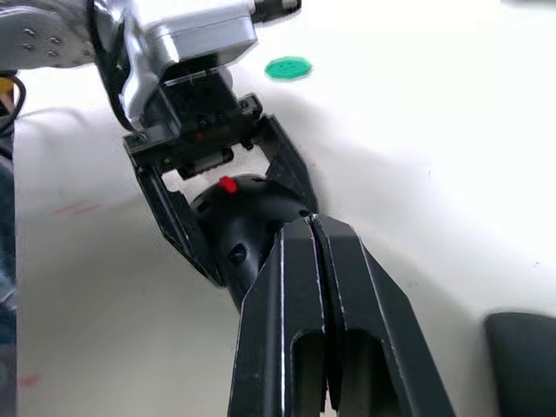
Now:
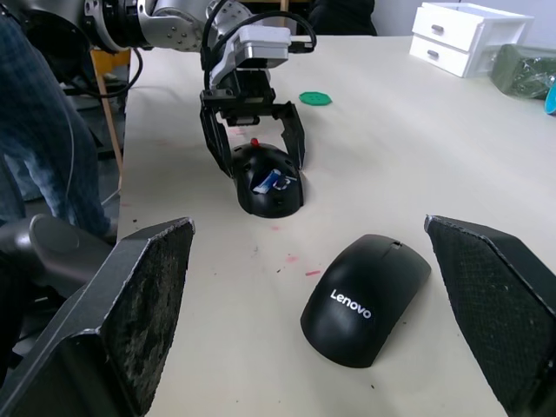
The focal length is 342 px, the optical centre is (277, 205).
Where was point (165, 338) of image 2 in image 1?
on the gripper
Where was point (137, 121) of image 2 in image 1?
[33, 175]
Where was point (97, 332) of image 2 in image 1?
on the gripper
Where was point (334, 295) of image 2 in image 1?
out of view
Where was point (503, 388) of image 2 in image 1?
on the gripper
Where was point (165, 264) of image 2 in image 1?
on the gripper
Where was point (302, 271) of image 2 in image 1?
out of view
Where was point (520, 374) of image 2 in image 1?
on the gripper
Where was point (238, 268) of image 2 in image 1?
out of view
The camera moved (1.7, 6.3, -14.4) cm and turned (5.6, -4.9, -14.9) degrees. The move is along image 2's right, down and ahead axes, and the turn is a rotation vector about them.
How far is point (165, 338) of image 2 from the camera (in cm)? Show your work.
Match in image 1: it moves with the camera, so can't triangulate
Depth by eye ≈ 7.7 cm
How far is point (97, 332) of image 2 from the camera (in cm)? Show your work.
Match in image 1: it moves with the camera, so can't triangulate
Depth by eye ≈ 5.4 cm
